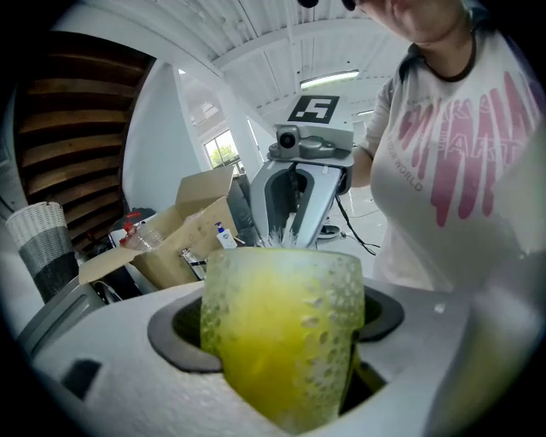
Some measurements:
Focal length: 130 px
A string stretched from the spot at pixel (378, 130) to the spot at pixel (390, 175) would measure 16.6 cm.
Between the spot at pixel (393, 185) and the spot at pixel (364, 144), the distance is 20.1 cm.
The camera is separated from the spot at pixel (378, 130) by 23.0 cm.
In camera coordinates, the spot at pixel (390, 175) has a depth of 16.8 cm.
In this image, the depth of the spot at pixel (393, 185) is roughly 16.5 cm.
